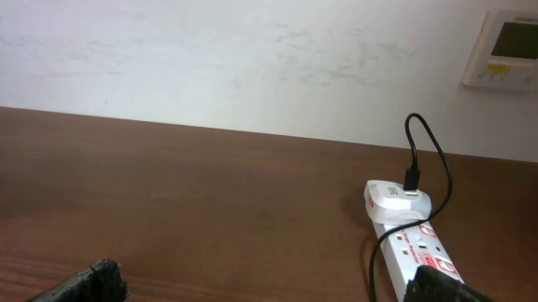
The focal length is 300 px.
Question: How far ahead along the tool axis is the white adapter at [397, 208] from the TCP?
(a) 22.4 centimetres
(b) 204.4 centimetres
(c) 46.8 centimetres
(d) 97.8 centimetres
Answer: (a) 22.4 centimetres

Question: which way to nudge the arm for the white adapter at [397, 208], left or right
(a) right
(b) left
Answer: (a) right

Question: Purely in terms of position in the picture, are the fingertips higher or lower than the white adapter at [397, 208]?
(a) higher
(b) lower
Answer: (b) lower

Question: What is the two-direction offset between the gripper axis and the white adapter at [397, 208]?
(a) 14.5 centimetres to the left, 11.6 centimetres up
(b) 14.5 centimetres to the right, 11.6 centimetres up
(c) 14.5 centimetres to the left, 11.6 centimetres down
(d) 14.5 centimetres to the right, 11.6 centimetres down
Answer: (d) 14.5 centimetres to the right, 11.6 centimetres down

